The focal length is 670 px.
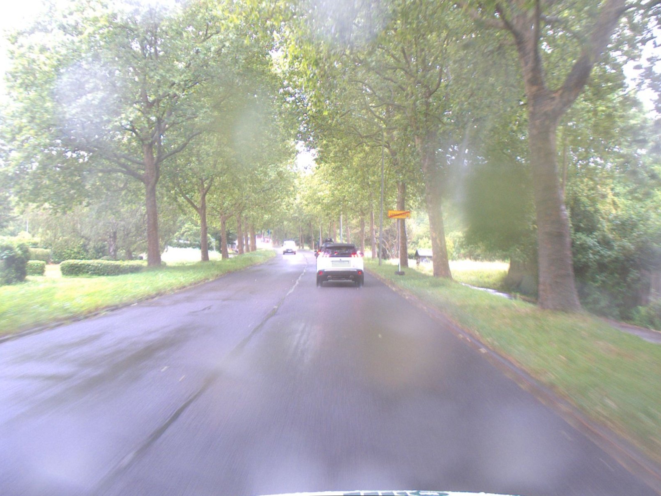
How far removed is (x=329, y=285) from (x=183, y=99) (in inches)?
610

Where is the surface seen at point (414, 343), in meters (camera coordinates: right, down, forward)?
(1.32, 1.43, 10.47)

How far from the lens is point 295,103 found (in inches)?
1295

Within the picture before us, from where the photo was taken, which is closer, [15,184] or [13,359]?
[13,359]

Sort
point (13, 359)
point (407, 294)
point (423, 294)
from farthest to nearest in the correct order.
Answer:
1. point (407, 294)
2. point (423, 294)
3. point (13, 359)

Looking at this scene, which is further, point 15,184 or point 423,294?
point 15,184

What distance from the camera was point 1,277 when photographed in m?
39.3

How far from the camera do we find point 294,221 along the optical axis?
931 inches

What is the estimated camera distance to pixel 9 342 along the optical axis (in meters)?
10.9

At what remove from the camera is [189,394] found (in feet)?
22.9

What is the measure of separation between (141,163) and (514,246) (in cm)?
2043

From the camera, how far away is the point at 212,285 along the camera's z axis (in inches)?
990

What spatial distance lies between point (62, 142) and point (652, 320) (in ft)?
86.7

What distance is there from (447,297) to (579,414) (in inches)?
429

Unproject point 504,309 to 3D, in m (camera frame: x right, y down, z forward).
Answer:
(3.64, 1.23, 13.82)

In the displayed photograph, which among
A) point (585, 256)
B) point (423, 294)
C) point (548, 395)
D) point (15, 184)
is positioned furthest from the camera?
point (15, 184)

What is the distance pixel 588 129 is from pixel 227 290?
12452mm

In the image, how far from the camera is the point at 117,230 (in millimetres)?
56384

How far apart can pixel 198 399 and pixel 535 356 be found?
13.8 feet

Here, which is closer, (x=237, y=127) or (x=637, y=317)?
(x=637, y=317)

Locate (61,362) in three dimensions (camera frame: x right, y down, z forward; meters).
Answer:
(-3.48, 1.42, 8.83)

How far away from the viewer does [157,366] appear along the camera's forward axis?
27.8 feet

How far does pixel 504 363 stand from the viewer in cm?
878
